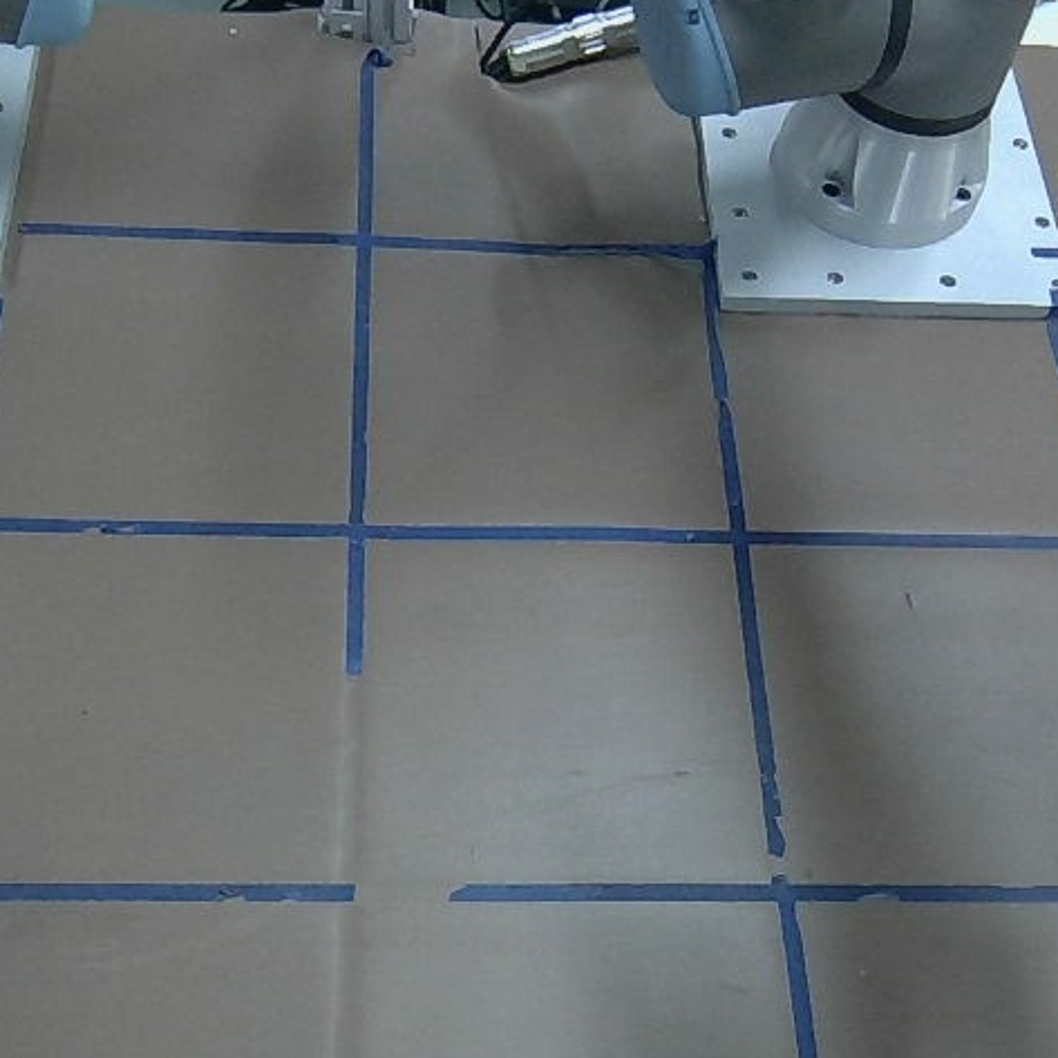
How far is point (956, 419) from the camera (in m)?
1.037
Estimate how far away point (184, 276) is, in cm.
106.2
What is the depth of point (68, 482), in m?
0.981
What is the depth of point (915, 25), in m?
0.946
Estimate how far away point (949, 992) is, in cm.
83.8
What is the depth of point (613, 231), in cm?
110.0
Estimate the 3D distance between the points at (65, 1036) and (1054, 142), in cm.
94.6
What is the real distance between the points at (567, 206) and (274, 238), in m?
0.208
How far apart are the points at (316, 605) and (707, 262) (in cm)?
38.5
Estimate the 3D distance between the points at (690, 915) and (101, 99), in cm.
74.1
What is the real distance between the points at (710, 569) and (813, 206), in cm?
31.0
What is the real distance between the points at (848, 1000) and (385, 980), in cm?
24.8
